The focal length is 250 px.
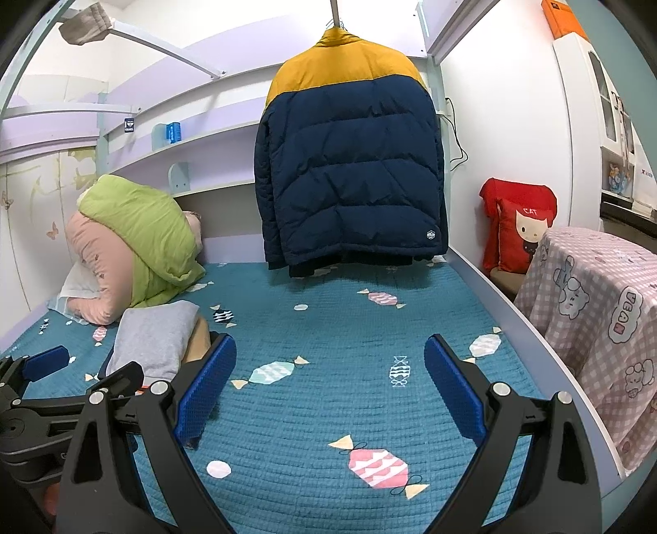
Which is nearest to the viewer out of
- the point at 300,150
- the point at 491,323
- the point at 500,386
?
the point at 500,386

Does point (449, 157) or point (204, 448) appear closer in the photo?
point (204, 448)

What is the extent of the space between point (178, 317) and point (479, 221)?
1.218 meters

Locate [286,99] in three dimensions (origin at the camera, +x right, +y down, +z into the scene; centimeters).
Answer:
(-12.4, -49.1, 61.8)

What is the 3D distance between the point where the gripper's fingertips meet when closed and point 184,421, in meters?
0.085

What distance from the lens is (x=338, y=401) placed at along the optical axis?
16.80 inches

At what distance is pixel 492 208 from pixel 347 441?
103.3 cm

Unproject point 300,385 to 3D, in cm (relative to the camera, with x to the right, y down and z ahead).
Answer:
(-5.8, 24.2, 47.2)

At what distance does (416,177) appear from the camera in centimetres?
62.0

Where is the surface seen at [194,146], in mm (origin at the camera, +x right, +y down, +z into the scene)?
(-652, -578, 996)

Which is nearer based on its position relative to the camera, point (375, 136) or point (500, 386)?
point (500, 386)

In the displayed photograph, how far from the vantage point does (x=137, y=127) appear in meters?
0.972

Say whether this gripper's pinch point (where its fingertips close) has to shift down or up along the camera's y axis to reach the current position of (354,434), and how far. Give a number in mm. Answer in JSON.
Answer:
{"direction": "down", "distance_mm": 242}

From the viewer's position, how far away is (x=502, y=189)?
0.892 metres

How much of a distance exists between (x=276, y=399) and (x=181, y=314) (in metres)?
0.257

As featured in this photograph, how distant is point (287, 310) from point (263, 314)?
0.240 ft

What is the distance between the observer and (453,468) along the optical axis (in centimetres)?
25.2

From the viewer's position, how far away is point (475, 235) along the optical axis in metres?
1.064

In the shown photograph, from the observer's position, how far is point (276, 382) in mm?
485

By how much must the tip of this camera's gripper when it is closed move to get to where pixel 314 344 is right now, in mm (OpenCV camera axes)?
(-37, 153, 472)

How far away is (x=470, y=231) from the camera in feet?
3.490

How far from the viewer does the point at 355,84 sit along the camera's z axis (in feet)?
1.966

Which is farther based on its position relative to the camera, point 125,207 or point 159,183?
point 159,183

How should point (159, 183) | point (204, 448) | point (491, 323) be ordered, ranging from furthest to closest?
point (159, 183) > point (491, 323) > point (204, 448)

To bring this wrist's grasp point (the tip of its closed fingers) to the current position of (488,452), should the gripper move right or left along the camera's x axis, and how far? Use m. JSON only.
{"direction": "right", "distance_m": 0.041}

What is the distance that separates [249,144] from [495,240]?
1.164 m

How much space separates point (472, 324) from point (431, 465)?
1.333 feet
